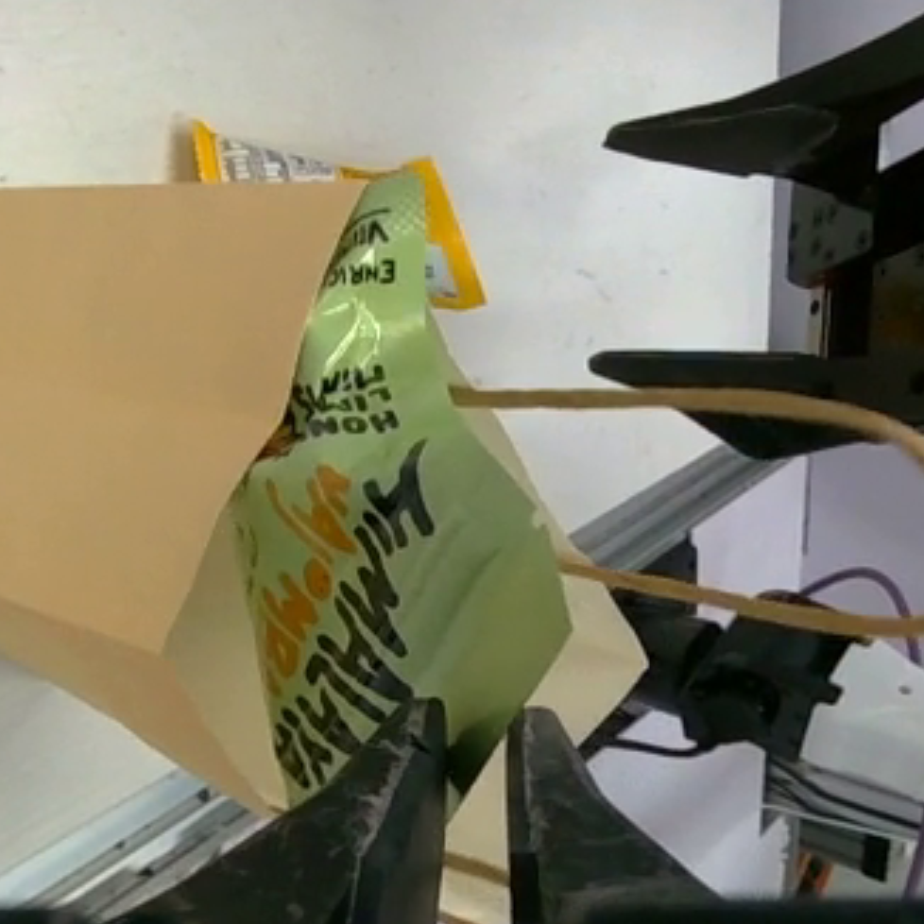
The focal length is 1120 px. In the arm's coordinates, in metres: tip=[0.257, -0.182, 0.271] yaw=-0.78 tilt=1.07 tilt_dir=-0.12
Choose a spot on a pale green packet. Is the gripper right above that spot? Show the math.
Pale green packet: at (384, 579)
Spot straight below the gripper: (456, 721)
Offset right in the picture ~ 0.010 m (as if seen from straight overhead; perspective puts the point's pixel left of the landing spot)
Offset up in the picture ~ 0.014 m
Picture right, in the arm's axes = (cos(yaw), sin(yaw)) = (cos(-0.78), sin(-0.78)) = (0.711, -0.703)
Picture up, in the arm's axes = (-sin(yaw), cos(yaw)) = (0.703, 0.711)
Move = offset right * picture right + offset up * picture up = 0.010 * (0.711, -0.703) + 0.014 * (0.703, 0.711) = (0.017, 0.003) m
Goal = tip + move = (0.257, -0.182) + (0.017, 0.003) = (0.274, -0.179) m
Length of the move = sqrt(0.017**2 + 0.003**2) = 0.017 m
Lined up (within 0.02 m)? 0.017 < 0.02, so yes
